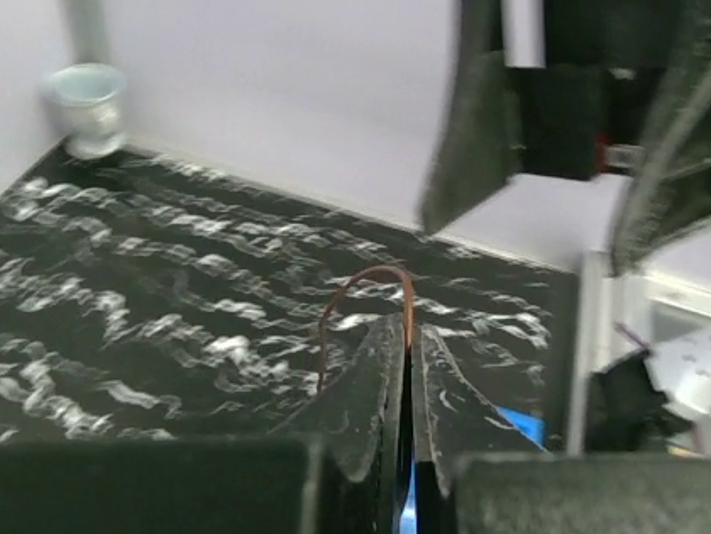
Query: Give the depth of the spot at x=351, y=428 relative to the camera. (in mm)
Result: 85 millimeters
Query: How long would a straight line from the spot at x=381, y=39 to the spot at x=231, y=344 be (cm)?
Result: 39.5 centimeters
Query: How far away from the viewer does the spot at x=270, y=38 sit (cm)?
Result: 82.5 centimeters
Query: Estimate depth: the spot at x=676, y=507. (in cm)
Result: 3.4 centimeters
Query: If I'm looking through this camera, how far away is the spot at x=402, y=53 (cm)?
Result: 78.5 centimeters
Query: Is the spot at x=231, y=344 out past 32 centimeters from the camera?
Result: yep
